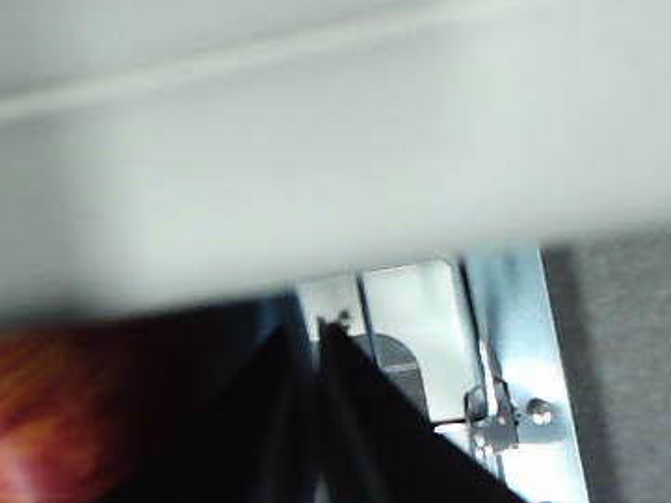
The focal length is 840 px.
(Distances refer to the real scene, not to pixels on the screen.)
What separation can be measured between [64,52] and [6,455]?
0.251 ft

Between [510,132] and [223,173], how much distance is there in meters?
0.014

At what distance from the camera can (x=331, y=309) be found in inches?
8.21

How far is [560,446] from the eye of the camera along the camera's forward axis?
0.203 metres

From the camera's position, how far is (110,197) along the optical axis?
0.042 meters

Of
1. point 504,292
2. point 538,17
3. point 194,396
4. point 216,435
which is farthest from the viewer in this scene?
point 504,292

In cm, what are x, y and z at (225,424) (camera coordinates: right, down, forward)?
(-1.3, 2.0, 9.8)

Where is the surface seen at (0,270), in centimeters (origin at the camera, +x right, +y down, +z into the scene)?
(-1.7, 0.1, 4.4)

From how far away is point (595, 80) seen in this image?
0.037 m

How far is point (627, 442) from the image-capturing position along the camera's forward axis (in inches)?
9.47

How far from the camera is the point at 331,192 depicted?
0.039m

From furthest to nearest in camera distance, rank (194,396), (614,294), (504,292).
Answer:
(614,294) → (504,292) → (194,396)

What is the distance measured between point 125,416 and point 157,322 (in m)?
0.014

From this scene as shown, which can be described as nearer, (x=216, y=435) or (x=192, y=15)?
(x=192, y=15)

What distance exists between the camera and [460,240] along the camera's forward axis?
39mm

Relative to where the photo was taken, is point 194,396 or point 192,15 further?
point 194,396

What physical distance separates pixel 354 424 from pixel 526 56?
0.068 metres

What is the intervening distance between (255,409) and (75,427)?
2.4 centimetres

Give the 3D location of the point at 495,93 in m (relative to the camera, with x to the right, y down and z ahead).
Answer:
(0.007, -0.007, 0.038)

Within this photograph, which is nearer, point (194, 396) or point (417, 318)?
point (194, 396)

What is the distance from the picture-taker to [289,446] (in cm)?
10.8

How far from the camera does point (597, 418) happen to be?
0.242 m

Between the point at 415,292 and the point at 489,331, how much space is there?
2.0cm
